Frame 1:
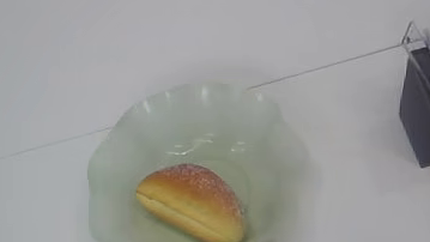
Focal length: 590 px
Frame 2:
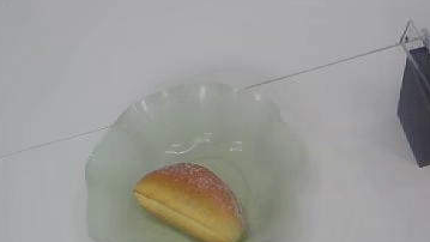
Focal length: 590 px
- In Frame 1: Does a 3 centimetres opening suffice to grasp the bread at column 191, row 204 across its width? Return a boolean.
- false
